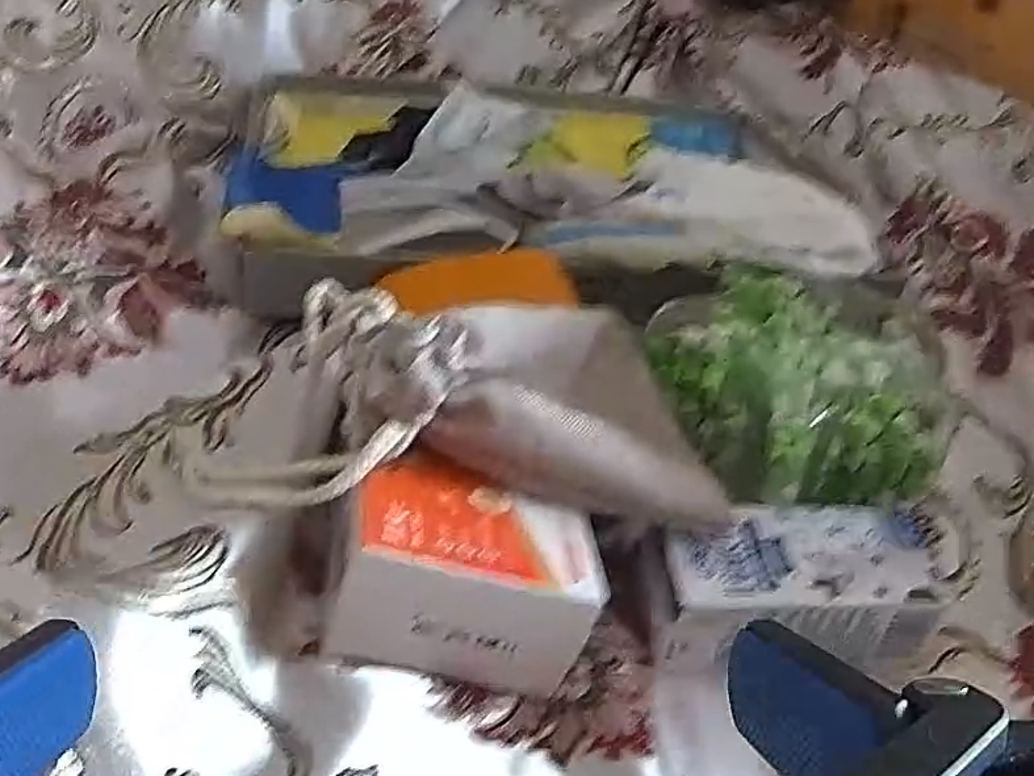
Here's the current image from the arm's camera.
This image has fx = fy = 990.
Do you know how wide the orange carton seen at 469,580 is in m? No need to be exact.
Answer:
0.08 m
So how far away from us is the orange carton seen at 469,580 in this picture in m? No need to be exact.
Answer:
0.28 m
